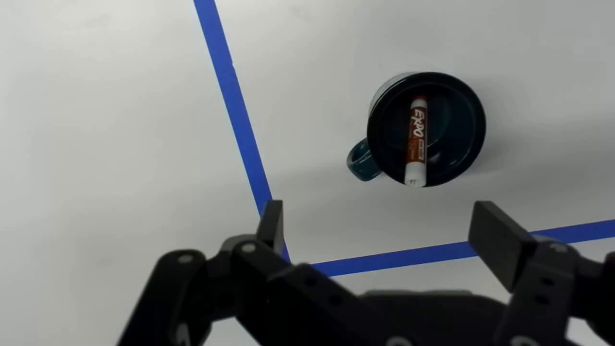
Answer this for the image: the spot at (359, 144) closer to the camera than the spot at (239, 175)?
Yes.

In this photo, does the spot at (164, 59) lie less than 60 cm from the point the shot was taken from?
Yes.

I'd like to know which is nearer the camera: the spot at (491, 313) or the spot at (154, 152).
The spot at (491, 313) is closer to the camera.

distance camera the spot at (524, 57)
It's about 36.4 cm away.

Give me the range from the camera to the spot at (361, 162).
Around 33.9 cm.

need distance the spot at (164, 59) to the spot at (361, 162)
I get 25.8 cm.

